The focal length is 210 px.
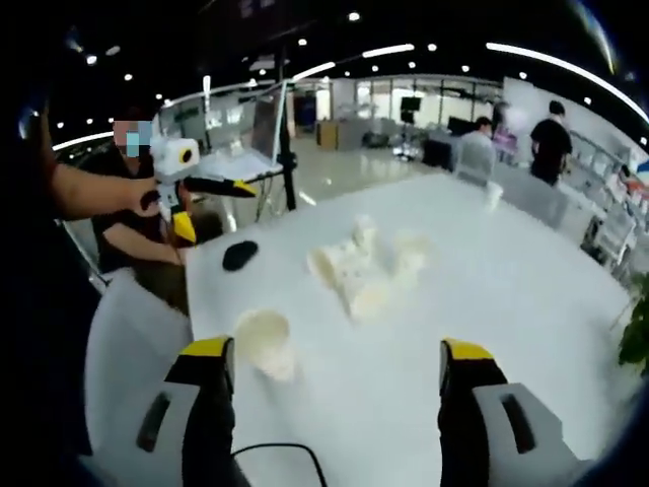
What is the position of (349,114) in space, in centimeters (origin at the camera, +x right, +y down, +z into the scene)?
(36.9, -340.1, 475.2)

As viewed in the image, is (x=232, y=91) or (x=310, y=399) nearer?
(x=310, y=399)

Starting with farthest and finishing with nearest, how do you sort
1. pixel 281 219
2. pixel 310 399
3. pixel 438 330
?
pixel 281 219 > pixel 438 330 > pixel 310 399

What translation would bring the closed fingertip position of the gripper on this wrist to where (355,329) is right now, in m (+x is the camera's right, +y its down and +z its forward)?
(0.021, 0.074, 0.192)

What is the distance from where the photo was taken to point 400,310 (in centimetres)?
34.4

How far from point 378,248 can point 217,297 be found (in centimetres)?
36.8

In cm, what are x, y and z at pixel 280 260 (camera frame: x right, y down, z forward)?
(-12.0, 3.0, 46.3)

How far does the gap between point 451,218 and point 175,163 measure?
712mm

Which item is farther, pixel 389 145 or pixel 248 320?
pixel 389 145

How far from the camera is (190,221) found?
23.4 centimetres

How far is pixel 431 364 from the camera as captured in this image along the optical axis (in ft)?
0.841

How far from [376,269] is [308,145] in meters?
5.383

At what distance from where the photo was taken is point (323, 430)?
19.1cm

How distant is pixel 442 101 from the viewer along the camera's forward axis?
3.871 metres

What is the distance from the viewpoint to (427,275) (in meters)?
0.410

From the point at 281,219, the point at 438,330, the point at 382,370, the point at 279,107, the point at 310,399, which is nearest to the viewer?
the point at 310,399

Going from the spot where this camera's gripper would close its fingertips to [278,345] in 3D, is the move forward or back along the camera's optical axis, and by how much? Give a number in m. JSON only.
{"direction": "forward", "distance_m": 0.078}

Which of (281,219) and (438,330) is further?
(281,219)

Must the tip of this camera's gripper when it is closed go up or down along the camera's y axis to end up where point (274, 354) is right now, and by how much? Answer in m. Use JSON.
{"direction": "down", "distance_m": 0.058}

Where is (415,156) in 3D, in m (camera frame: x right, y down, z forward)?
(1.829, -2.051, 4.352)

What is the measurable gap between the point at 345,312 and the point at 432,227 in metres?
0.371

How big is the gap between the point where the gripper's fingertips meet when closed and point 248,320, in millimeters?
162

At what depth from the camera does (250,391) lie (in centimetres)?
23.2

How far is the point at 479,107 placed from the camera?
3450 millimetres

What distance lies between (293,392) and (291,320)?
0.412ft

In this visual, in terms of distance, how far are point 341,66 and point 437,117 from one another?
9.298 ft

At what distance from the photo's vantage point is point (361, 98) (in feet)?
14.864
